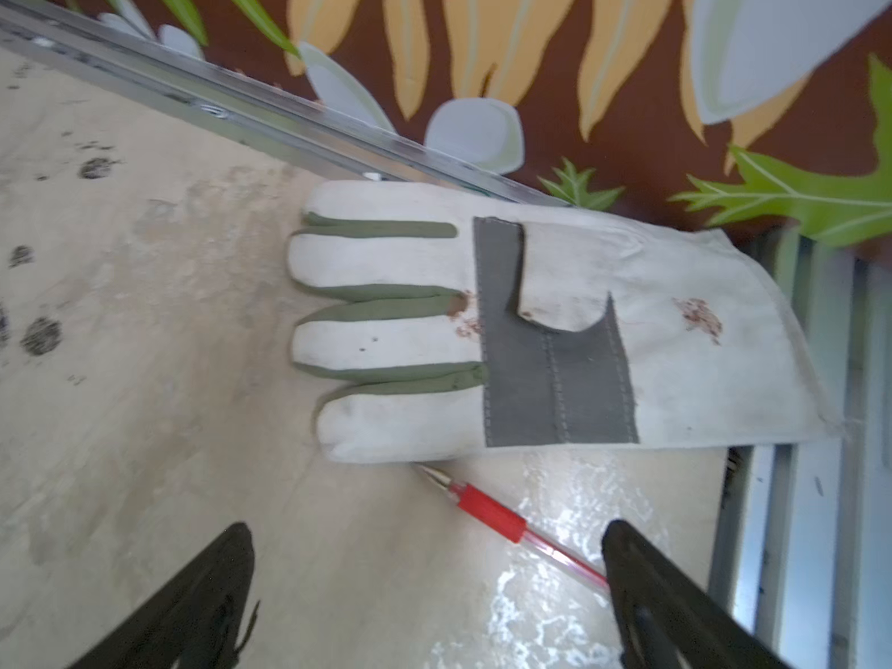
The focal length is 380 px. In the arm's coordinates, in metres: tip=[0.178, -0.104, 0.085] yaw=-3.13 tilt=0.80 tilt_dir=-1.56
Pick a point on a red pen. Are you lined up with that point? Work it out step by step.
Red pen: pixel (478, 504)
Spot straight below the gripper: (427, 513)
Gap right in the picture ≈ 0.022 m
Gap up in the picture ≈ 0.004 m
Picture right, in the arm's axes = (cos(yaw), sin(yaw)) = (cos(-3.13), sin(-3.13)) = (-1.000, -0.012)
Picture up, in the arm's axes = (-sin(yaw), cos(yaw)) = (0.012, -1.000)
Move = gap right · picture right + gap up · picture up = 0.022 · (-1.000, -0.012) + 0.004 · (0.012, -1.000) = (-0.022, -0.004) m
Target = tip + move = (0.178, -0.104) + (-0.022, -0.004) = (0.156, -0.108) m
Length of the move = √((-0.022)² + (-0.004)²) = 0.022 m
Lined up (within 0.02 m)? 0.022 ≥ 0.02, so no
